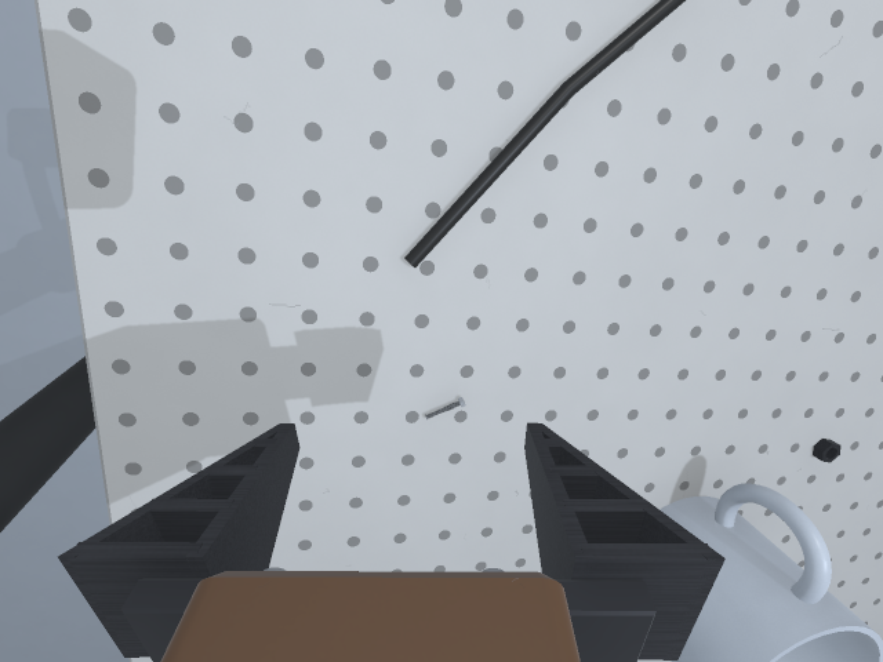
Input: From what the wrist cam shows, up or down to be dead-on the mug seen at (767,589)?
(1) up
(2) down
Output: 2
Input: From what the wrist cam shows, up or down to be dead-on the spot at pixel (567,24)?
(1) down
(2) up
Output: 2
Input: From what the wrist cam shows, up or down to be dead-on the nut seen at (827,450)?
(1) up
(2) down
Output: 2
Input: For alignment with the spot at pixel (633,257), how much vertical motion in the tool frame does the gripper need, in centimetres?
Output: 0.9 cm up.
